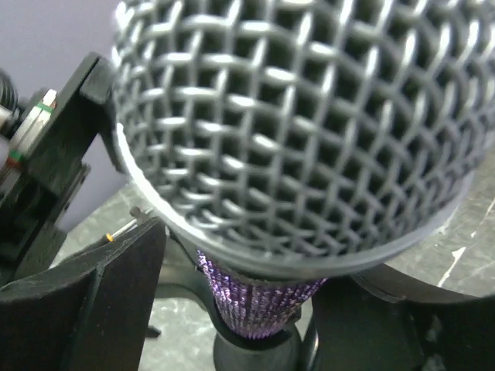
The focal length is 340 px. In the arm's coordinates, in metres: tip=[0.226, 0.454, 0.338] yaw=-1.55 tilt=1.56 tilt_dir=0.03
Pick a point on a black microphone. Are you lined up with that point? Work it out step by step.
Black microphone: pixel (311, 110)
Going straight down, the gripper lands at: (308, 369)
Gap right in the image ≈ 0.039 m
Gap up in the image ≈ -0.043 m (measured in the arm's xy plane; from this camera angle, the point appears above the landing spot)
Image right, in the arm's axes = (cos(yaw), sin(yaw)) = (cos(-1.55), sin(-1.55)) = (0.021, -1.000)
Image up, in the arm's axes = (-sin(yaw), cos(yaw)) = (1.000, 0.021)
Move = gap right × image right + gap up × image up = 0.039 × (0.021, -1.000) + (-0.043) × (1.000, 0.021) = (-0.042, -0.040) m
New position = tip + move = (0.226, 0.454) + (-0.042, -0.040) = (0.184, 0.414) m
Distance to move = √((-0.042)² + (-0.040)²) = 0.058 m
Lined up (within 0.02 m)? 0.058 ≥ 0.02, so no
